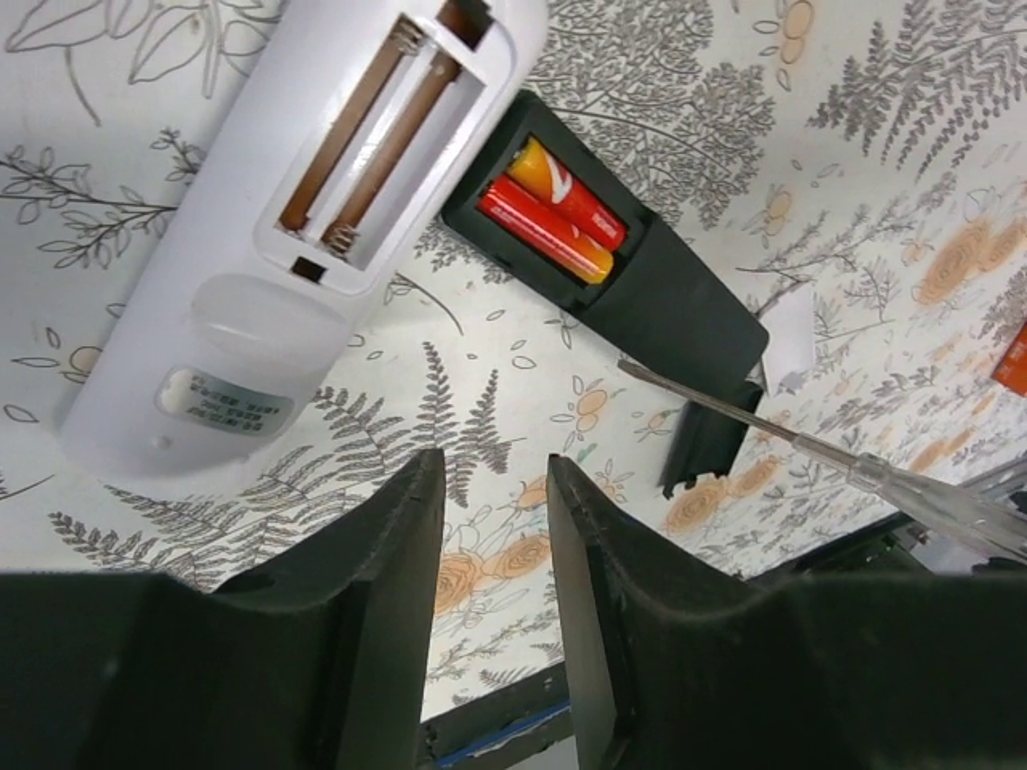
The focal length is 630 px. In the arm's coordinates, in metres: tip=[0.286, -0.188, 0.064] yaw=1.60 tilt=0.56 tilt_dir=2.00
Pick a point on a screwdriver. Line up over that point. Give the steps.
Screwdriver: pixel (989, 528)
Where the gripper would land: (413, 364)
Offset right in the image ≈ 0.095 m
Offset up in the image ≈ -0.008 m
Image right, in the arm's axes = (cos(yaw), sin(yaw)) = (cos(1.60), sin(1.60)) = (-0.029, 1.000)
Image up, in the arm's axes = (-sin(yaw), cos(yaw)) = (-1.000, -0.029)
Move = offset right * image right + offset up * image up = 0.095 * (-0.029, 1.000) + (-0.008) * (-1.000, -0.029) = (0.005, 0.095) m
Goal = tip + move = (0.286, -0.188) + (0.005, 0.095) = (0.291, -0.093) m
Distance to move = sqrt(0.005^2 + 0.095^2) = 0.095 m
Already lined up (within 0.02 m)? 0.095 >= 0.02, so no
